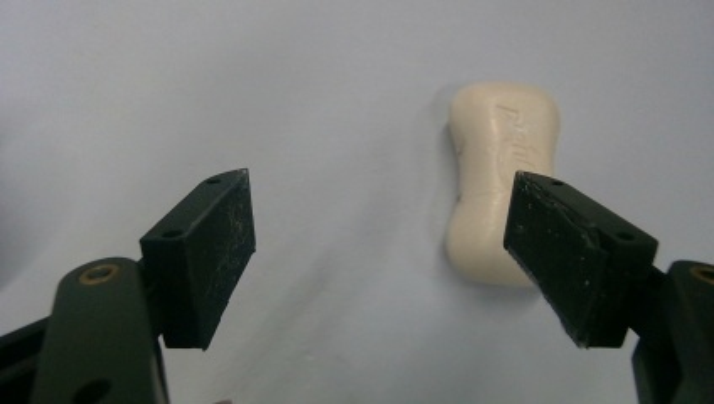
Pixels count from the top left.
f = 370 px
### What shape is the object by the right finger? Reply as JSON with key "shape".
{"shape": "rounded bar with a narrower middle"}

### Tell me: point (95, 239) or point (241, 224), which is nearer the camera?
point (241, 224)

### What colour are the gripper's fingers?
The gripper's fingers are black.

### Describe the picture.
A cream bar of soap lies on a pale surface, partly hidden by the right finger of an open black gripper.

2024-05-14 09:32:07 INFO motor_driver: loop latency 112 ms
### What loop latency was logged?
112 ms

